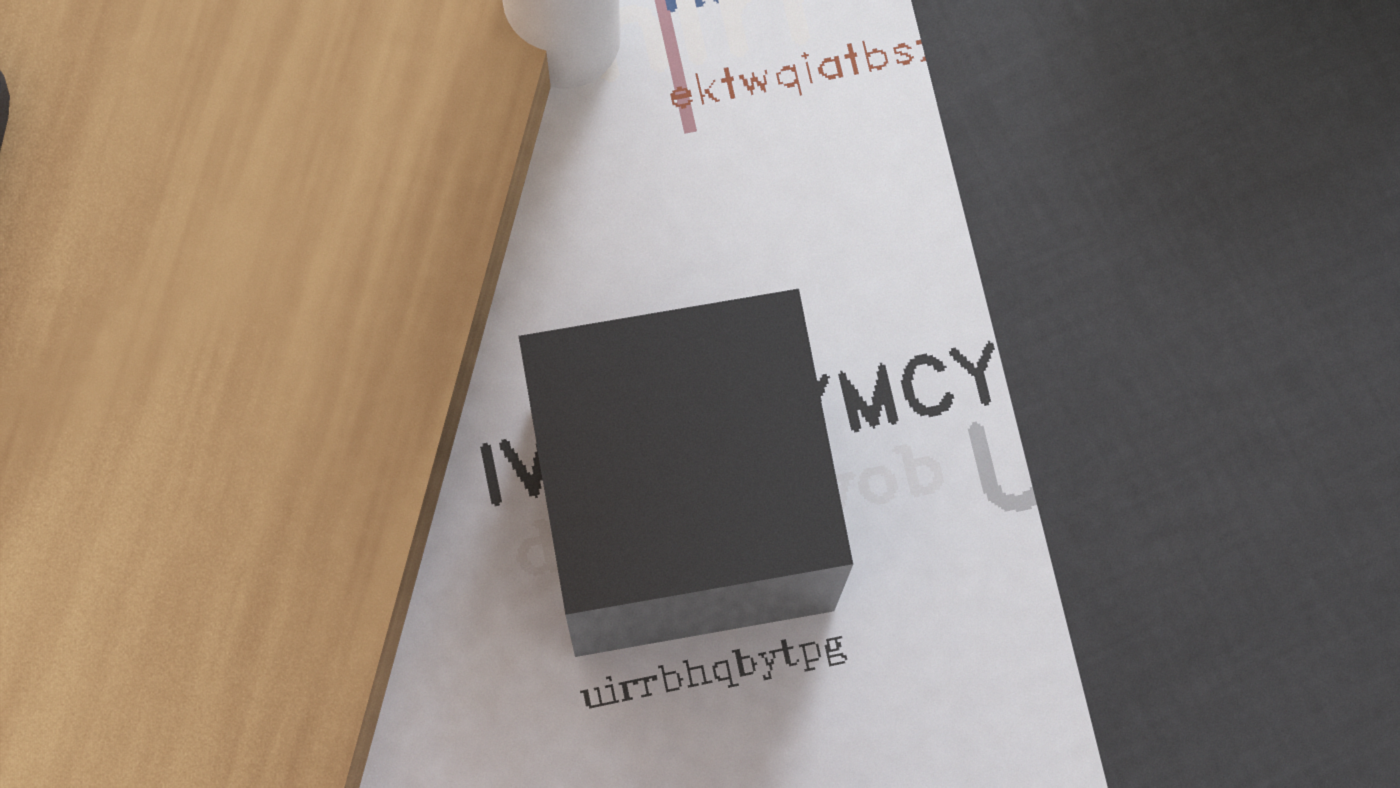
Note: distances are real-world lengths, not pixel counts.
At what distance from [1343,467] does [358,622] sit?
139mm

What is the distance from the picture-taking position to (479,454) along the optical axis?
358 millimetres

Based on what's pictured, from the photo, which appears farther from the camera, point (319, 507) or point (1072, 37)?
point (1072, 37)

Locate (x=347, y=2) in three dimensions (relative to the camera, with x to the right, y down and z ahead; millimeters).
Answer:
(-50, -55, 359)

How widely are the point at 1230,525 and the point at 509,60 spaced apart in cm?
12.0

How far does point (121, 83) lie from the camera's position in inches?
13.98

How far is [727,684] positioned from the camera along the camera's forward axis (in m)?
0.35

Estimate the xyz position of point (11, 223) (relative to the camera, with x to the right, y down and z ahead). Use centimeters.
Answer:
(-9.5, -2.3, 35.0)

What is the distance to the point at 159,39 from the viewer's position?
357 mm

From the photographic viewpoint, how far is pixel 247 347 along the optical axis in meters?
0.35

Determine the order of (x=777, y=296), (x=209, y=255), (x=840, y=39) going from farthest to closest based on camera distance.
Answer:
(x=840, y=39)
(x=209, y=255)
(x=777, y=296)

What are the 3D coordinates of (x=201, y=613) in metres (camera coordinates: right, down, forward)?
(-0.066, 0.029, 0.337)

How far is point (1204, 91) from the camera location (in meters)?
0.37

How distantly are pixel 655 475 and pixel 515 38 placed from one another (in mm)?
74

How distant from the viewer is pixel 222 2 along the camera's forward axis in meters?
0.36

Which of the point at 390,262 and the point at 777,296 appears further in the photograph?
the point at 390,262

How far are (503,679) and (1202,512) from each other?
10.0 centimetres

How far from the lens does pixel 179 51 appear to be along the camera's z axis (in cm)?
35.6

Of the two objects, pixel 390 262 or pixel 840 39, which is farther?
pixel 840 39

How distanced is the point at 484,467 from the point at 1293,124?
0.13 m

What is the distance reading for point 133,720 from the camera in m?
0.33

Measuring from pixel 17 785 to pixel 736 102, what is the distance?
0.14 metres

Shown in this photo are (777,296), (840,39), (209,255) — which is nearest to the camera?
(777,296)
